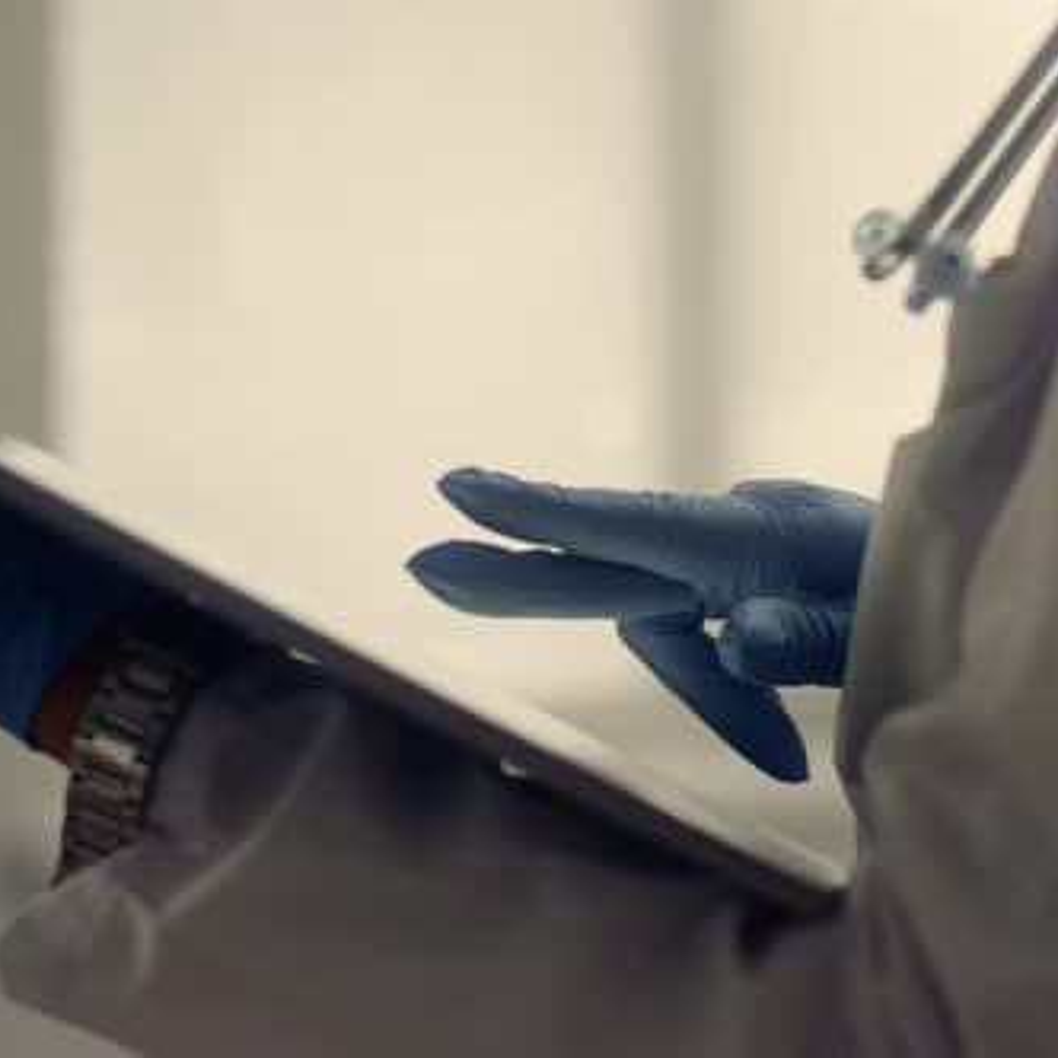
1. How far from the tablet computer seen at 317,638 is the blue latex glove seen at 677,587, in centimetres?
21 centimetres
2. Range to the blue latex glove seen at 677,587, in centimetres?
60 centimetres
